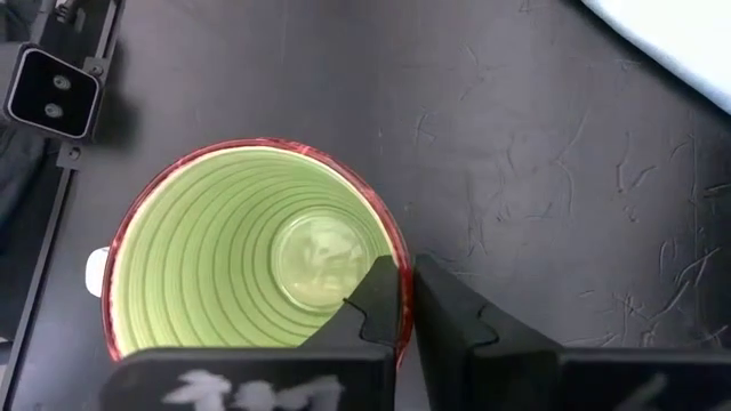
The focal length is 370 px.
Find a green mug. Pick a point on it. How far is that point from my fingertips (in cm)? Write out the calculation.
Where the fingertips would meet: at (403, 269), depth ≈ 10.9 cm
Green mug: at (257, 230), depth ≈ 14.9 cm
Forward = object depth − fingertip depth = 14.9 − 10.9 = 4.0 cm
Right of the fingertips ≈ -5.5 cm
Down from the fingertips ≈ -0.9 cm
Total distance = √(forward² + right² + down²) = √(4.0² + (-5.5)² + (-0.9)²) = 6.9 cm
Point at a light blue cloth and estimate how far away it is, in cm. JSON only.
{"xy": [679, 29], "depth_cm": 18.4}
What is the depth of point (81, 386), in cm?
22.6
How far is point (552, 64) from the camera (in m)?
0.20
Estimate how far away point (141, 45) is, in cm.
25.6
